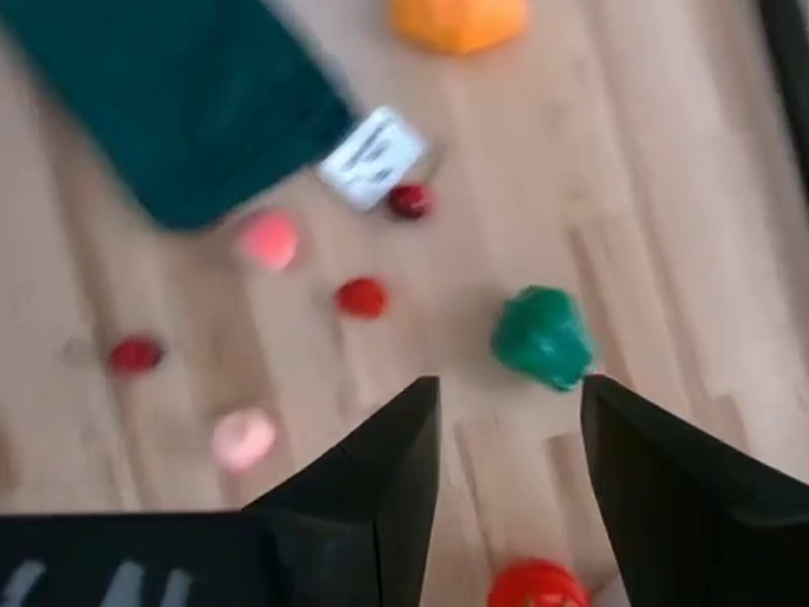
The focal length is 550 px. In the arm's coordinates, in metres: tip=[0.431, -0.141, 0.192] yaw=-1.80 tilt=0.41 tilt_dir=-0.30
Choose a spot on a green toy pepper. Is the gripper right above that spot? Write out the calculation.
Green toy pepper: at (541, 343)
Spot straight below the gripper: (474, 354)
Error right in the image: about 0.030 m
Error up in the image: about 0.008 m
Image right, in the arm's axes = (cos(yaw), sin(yaw)) = (cos(-1.80), sin(-1.80)) = (-0.227, -0.974)
Image up, in the arm's axes = (-sin(yaw), cos(yaw)) = (0.974, -0.227)
Move = error right * image right + error up * image up = 0.030 * (-0.227, -0.974) + 0.008 * (0.974, -0.227) = (0.001, -0.031) m
Goal = tip + move = (0.431, -0.141) + (0.001, -0.031) = (0.432, -0.172) m
Length of the move = sqrt(0.001^2 + (-0.031)^2) = 0.031 m
Lined up (within 0.02 m)? 0.031 >= 0.02, so no
